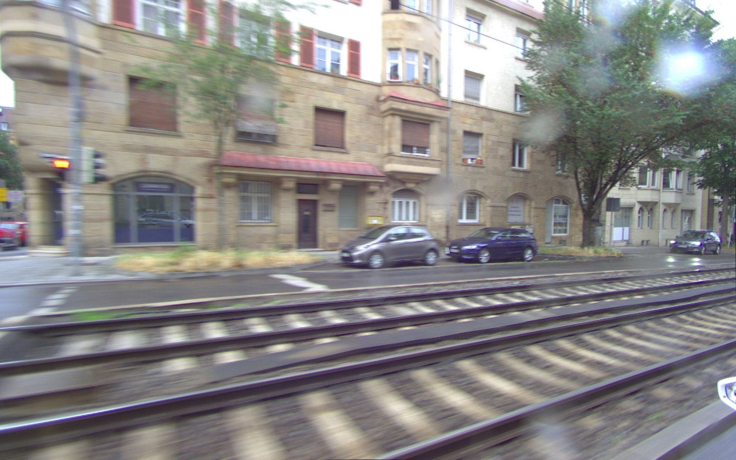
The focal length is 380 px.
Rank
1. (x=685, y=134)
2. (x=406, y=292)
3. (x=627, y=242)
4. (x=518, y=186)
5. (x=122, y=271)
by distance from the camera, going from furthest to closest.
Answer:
(x=627, y=242), (x=518, y=186), (x=685, y=134), (x=122, y=271), (x=406, y=292)

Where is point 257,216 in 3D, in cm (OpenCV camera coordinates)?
(-477, -65, 1592)

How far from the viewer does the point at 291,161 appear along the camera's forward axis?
15736mm

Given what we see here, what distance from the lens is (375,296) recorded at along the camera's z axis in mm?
7586

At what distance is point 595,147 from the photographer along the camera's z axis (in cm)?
1846

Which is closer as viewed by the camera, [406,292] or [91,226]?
[406,292]

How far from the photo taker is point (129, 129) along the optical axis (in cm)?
1316

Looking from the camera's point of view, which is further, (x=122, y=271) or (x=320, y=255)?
(x=320, y=255)

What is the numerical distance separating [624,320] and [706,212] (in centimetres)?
4355

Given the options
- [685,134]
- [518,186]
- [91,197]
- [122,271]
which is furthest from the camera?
[518,186]

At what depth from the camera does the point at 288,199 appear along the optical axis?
16088 millimetres

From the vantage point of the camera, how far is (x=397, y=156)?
1815 centimetres

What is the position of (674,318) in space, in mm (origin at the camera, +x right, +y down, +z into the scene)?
(5665, 1544, 7043)

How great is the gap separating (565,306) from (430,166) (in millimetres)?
12949

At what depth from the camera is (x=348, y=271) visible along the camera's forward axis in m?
11.9

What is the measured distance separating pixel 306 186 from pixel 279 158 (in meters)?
3.39

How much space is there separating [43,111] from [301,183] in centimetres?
1014

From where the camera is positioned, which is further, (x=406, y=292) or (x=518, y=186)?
(x=518, y=186)

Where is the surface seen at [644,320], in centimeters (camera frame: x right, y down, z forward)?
(491, 151, 676)

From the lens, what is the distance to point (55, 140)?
480 inches

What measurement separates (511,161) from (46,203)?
2530 centimetres

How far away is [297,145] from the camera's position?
16236mm

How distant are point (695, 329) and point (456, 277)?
17.4 feet
